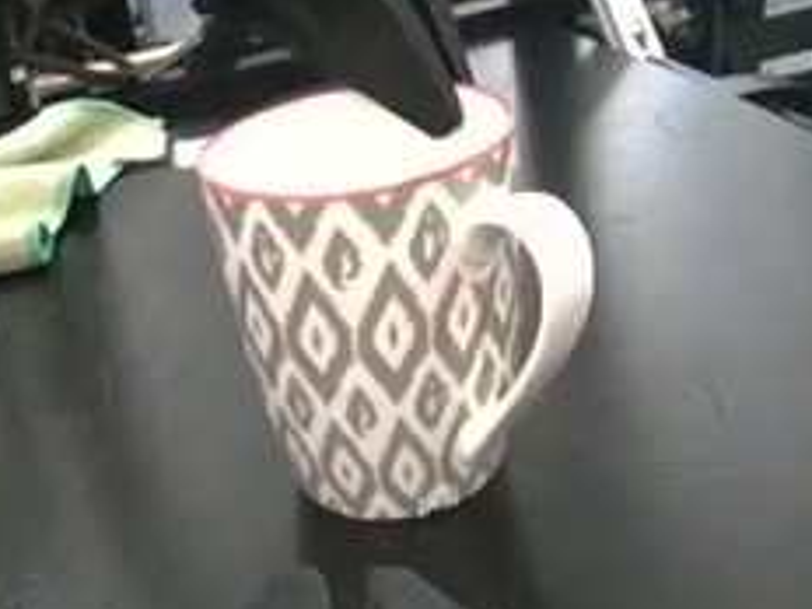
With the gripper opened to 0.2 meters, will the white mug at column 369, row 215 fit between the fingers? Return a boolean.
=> true
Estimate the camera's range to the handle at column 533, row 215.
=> roughly 27.5 centimeters
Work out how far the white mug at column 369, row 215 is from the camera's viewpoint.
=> roughly 26.7 centimeters
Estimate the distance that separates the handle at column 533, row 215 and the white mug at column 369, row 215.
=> roughly 4.2 centimeters
